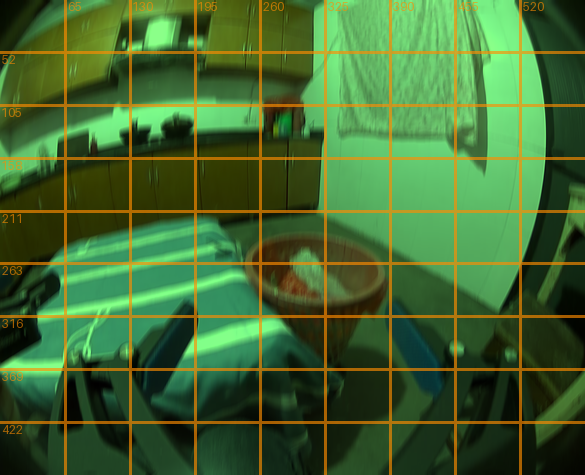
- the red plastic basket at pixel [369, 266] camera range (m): 0.48
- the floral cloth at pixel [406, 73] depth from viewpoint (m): 1.08
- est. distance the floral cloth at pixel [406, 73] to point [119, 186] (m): 2.25
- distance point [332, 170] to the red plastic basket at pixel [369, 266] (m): 1.74
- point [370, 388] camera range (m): 0.61
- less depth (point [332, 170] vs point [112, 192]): point [112, 192]
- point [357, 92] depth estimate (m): 1.52
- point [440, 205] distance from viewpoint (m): 1.19
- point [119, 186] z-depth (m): 1.33
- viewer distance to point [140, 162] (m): 1.37
